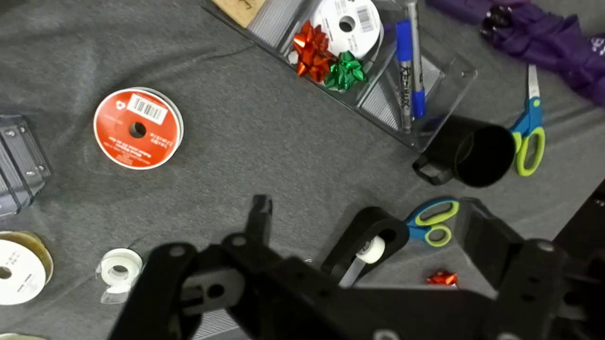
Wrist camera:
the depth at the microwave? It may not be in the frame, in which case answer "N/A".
N/A
Can you tell how far point (222,68) is from the camera?
44.5 cm.
What's the distance from my viewpoint to point (28,308)?
49.8 cm.
What depth does the camera see the black tape dispenser at? It may not be in the frame, in which case answer "N/A".
49.1 cm.
